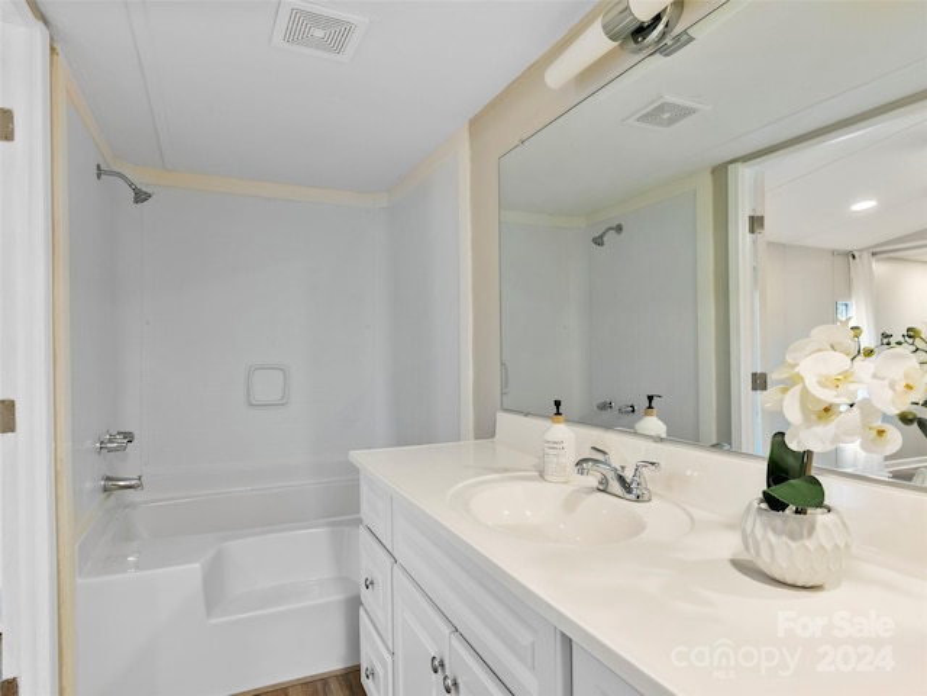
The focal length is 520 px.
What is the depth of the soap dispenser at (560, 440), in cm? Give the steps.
Endpoints: (560, 399), (558, 482)
True span ~ 21.1 cm
Span in pixels = sqrt((560 - 558)**2 + (482 - 399)**2) = 83 px
Distance from the camera = focal length * true span / span in pixels = 520 * 21.1 / 83 = 132.2 cm
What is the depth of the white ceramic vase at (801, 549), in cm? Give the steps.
Endpoints: (742, 543), (850, 543)
True span ~ 14.4 cm
Span in pixels = 850 - 742 = 108 px
Distance from the camera = focal length * true span / span in pixels = 520 * 14.4 / 108 = 69.3 cm
